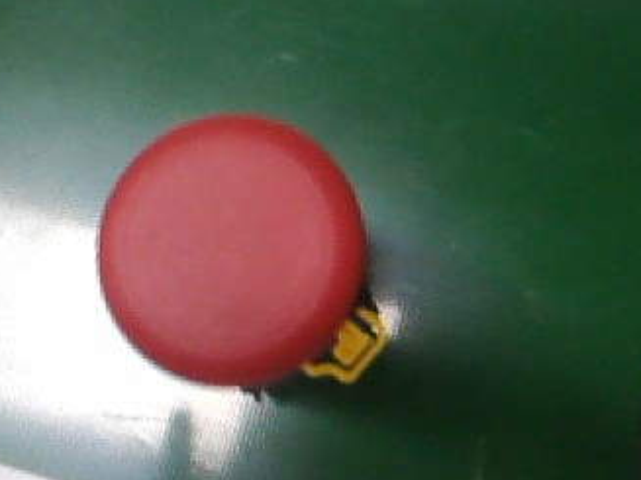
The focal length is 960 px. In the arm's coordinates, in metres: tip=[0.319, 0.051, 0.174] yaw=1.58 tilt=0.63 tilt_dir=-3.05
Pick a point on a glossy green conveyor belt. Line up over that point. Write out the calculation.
Glossy green conveyor belt: pixel (624, 149)
Where the gripper would land: (353, 439)
Gap right in the picture ≈ 0.060 m
Gap up in the picture ≈ 0.058 m
Picture right, in the arm's axes = (cos(yaw), sin(yaw)) = (cos(1.58), sin(1.58)) = (-0.009, 1.000)
Picture up, in the arm's axes = (-sin(yaw), cos(yaw)) = (-1.000, -0.009)
Move = gap right · picture right + gap up · picture up = 0.060 · (-0.009, 1.000) + 0.058 · (-1.000, -0.009) = (-0.059, 0.059) m
New position = tip + move = (0.319, 0.051) + (-0.059, 0.059) = (0.260, 0.110) m
Length of the move = √((-0.059)² + 0.059²) = 0.083 m
Lined up to begin with (within 0.02 m)? 0.083 ≥ 0.02, so no
